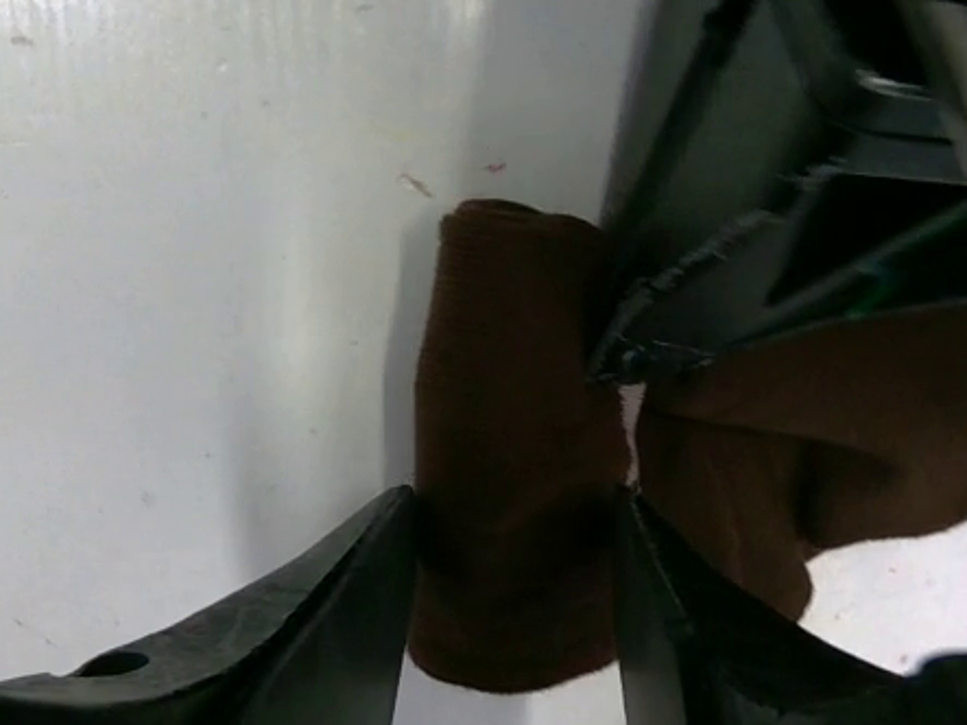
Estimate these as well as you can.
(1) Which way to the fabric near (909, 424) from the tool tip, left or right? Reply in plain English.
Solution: Right, judging by the image.
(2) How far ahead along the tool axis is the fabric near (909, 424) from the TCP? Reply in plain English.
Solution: Around 1.2 in forward.
